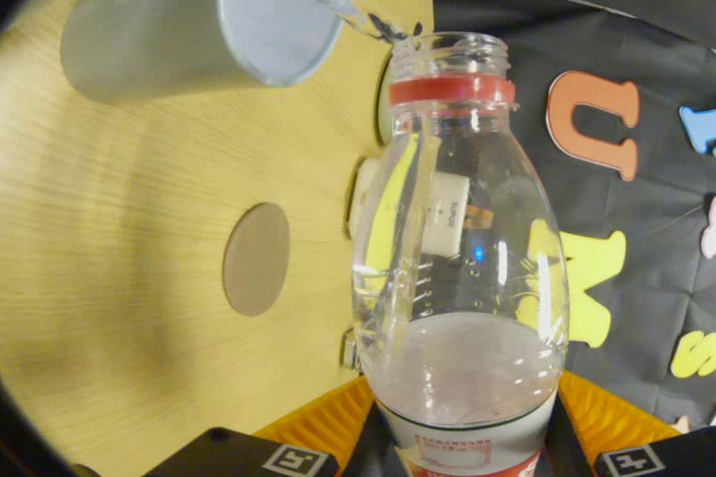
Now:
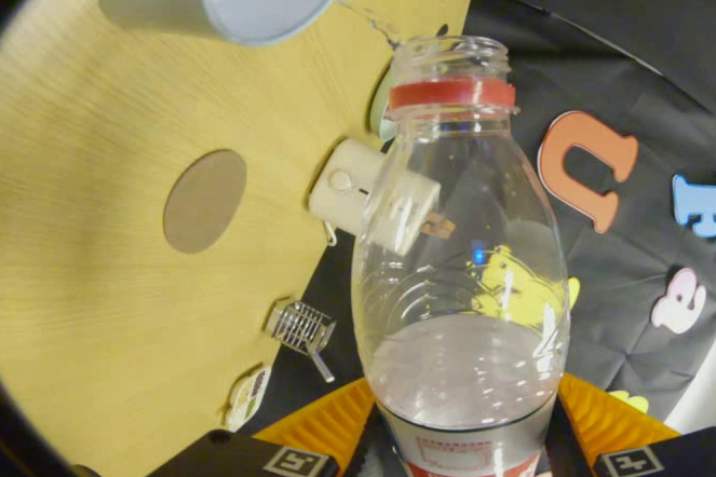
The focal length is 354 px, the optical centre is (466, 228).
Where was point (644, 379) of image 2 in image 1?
[713, 314]
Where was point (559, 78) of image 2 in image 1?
[541, 44]
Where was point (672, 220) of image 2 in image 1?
[692, 151]
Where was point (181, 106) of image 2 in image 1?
[202, 172]
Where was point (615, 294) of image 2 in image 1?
[660, 236]
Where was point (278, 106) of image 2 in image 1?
[295, 144]
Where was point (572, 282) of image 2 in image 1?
[616, 236]
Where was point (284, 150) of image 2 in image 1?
[315, 185]
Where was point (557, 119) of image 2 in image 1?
[554, 83]
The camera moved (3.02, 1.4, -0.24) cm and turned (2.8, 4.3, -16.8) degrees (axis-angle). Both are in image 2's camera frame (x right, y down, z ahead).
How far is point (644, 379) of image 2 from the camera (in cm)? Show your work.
Same point in image 1: (713, 314)
Lens distortion: too large to triangulate
Estimated depth ≈ 102.5 cm
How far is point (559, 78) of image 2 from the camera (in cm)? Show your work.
Same point in image 1: (541, 44)
Lens distortion: too large to triangulate
Estimated depth ≈ 91.3 cm
